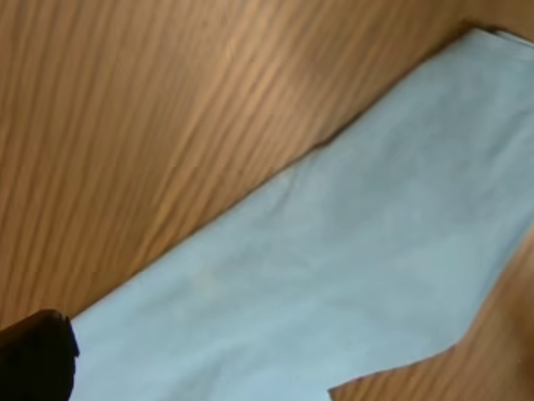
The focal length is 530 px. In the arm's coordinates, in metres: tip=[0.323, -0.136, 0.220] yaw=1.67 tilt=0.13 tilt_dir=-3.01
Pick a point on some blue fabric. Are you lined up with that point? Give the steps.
Blue fabric: pixel (323, 287)
Spot straight below the gripper: (325, 89)
Error right in the picture ≈ -0.001 m
Error up in the picture ≈ -0.132 m
Picture right, in the arm's axes = (cos(yaw), sin(yaw)) = (cos(1.67), sin(1.67)) = (-0.099, 0.995)
Picture up, in the arm's axes = (-sin(yaw), cos(yaw)) = (-0.995, -0.099)
Move = error right · picture right + error up · picture up = -0.001 · (-0.099, 0.995) + (-0.132) · (-0.995, -0.099) = (0.131, 0.012) m
New position = tip + move = (0.323, -0.136) + (0.131, 0.012) = (0.454, -0.124) m
Length of the move = √(0.131² + 0.012²) = 0.132 m
Lined up (within 0.02 m)? 0.132 ≥ 0.02, so no
